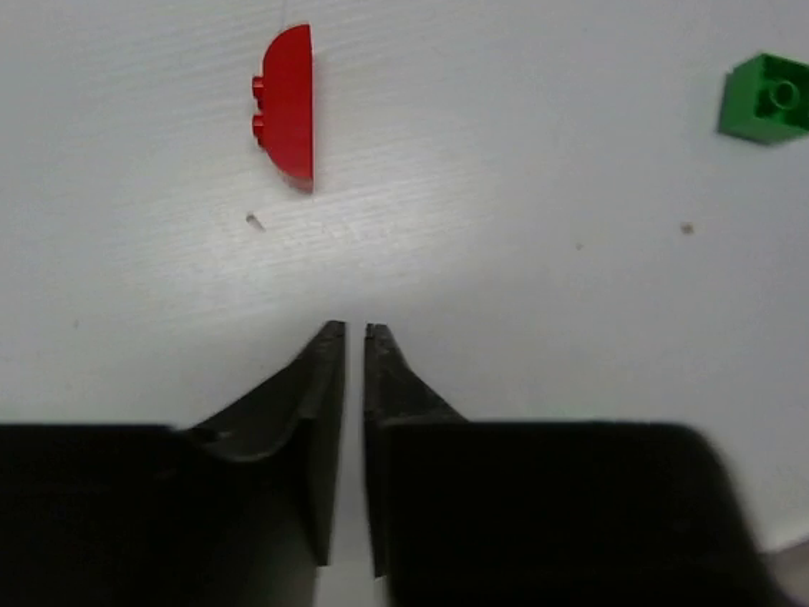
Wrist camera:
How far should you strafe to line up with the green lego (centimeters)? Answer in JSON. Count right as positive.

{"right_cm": 18.4}

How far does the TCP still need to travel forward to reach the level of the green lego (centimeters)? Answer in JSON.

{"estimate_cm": 14.4}

